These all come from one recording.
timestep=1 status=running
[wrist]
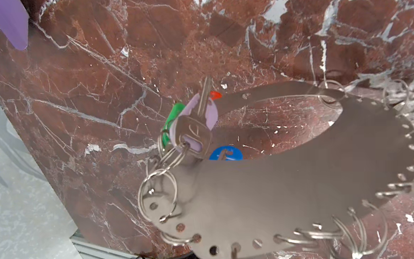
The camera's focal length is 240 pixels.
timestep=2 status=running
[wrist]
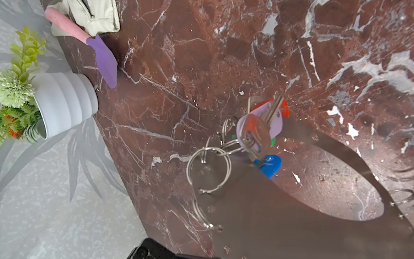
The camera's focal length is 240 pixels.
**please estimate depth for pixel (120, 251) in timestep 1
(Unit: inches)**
About 21.1 inches.

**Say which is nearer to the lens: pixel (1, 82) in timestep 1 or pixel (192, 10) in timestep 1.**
Pixel (192, 10) in timestep 1.

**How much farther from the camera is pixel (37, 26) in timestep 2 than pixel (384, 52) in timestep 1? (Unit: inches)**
20.5 inches.

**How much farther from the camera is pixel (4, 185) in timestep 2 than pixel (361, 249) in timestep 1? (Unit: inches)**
14.2 inches.

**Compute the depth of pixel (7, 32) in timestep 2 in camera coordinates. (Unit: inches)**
About 25.3 inches.

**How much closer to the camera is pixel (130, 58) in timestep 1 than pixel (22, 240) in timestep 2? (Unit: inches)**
11.9 inches.

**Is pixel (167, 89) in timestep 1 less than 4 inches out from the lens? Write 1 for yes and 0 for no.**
0

